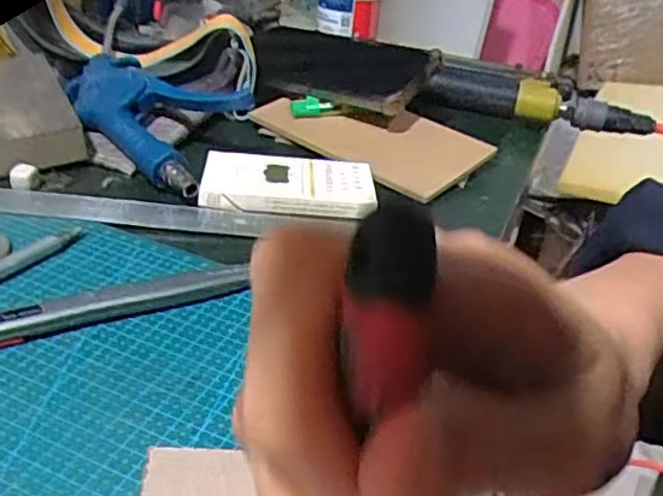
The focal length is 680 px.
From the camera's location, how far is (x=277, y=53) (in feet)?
1.793

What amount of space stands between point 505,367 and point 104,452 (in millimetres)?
164

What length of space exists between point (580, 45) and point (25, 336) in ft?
4.366

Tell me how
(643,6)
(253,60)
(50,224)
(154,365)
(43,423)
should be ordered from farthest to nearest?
(643,6), (253,60), (50,224), (154,365), (43,423)

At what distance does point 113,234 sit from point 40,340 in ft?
0.307

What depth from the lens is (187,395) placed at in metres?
0.266

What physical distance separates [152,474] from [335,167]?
261 mm

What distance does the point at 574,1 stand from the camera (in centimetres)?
127.3

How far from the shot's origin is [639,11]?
1297mm

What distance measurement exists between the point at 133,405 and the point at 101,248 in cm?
11.8

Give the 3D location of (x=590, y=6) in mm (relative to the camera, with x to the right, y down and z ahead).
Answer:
(493, -461, 1303)

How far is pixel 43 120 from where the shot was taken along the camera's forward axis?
417mm

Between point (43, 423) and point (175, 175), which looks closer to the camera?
point (43, 423)

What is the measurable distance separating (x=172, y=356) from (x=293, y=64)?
0.328 meters

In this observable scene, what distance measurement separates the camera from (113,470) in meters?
0.232

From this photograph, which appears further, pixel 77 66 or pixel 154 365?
pixel 77 66

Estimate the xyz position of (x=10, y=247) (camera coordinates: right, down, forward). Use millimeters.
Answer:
(-160, 0, 340)

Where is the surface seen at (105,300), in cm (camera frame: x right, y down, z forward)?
(-9.9, 2.3, 29.8)

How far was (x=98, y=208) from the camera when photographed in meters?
0.388

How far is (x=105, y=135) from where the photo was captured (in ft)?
1.493

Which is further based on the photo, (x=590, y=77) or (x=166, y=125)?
(x=590, y=77)

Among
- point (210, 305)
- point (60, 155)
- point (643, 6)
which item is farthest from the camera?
point (643, 6)

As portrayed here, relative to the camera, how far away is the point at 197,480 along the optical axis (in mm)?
225
